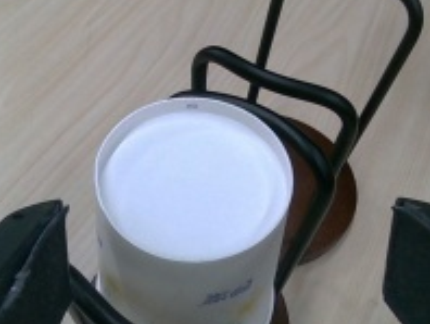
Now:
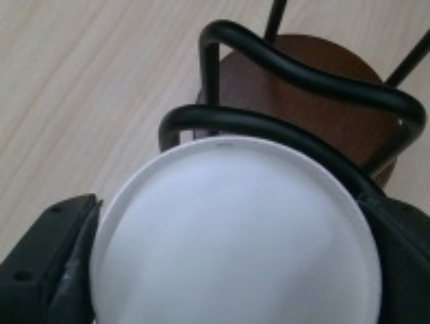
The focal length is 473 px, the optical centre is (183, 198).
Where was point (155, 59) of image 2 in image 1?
hidden
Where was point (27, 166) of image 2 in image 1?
[33, 199]
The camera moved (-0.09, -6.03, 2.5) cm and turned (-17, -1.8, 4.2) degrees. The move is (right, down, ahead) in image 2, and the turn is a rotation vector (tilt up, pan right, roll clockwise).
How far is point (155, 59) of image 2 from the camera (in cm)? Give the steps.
In image 1: hidden, so can't triangulate
Depth by eye: about 26.8 cm
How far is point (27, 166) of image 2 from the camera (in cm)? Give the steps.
In image 1: (33, 199)
Lens distortion: small
Corrected for the turn = (33, 199) rotated by (17, 1.8, -4.2) degrees = (39, 66)
Parallax in y = 66 - 166 = -100 px
Pixels from centre = 66 - 198 = -132 px
Depth = (focal length * move down - pixels from centre * move ahead) / parallax = (473 * (-6.03) - (-132) * 2.5) / (-100) = (-2852.19 - (-330)) / (-100) = -2522.19 / (-100) = 25.2 cm
